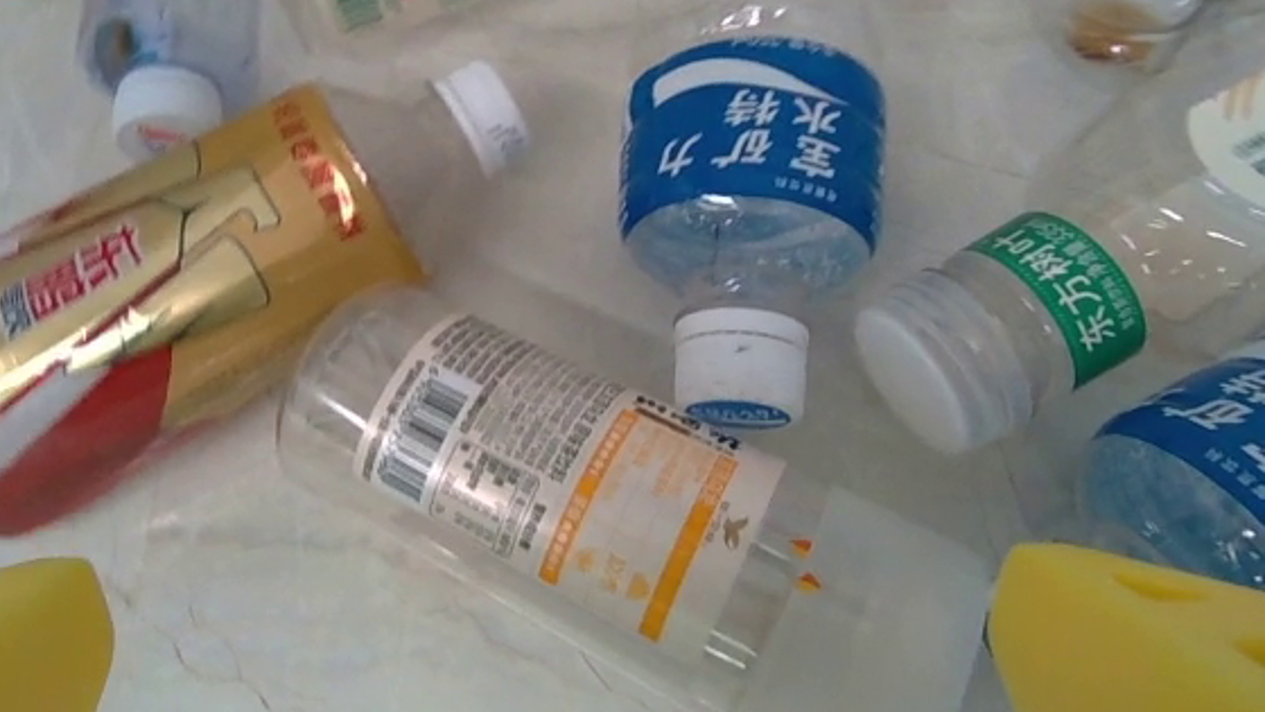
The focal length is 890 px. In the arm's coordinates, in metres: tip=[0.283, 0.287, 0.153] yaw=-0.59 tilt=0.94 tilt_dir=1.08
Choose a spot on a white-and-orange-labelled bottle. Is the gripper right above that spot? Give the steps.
White-and-orange-labelled bottle: pixel (588, 511)
Where the gripper would land: (613, 657)
Gap right in the picture: about -0.002 m
Gap up in the picture: about 0.026 m
Picture right, in the arm's axes = (cos(yaw), sin(yaw)) = (cos(-0.59), sin(-0.59)) = (0.831, -0.556)
Picture up, in the arm's axes = (-sin(yaw), cos(yaw)) = (0.556, 0.831)
Move = gap right * picture right + gap up * picture up = -0.002 * (0.831, -0.556) + 0.026 * (0.556, 0.831) = (0.013, 0.023) m
Goal = tip + move = (0.283, 0.287) + (0.013, 0.023) = (0.296, 0.310) m
Length of the move = sqrt(0.013^2 + 0.023^2) = 0.026 m
Lined up (within 0.02 m)? 0.026 >= 0.02, so no
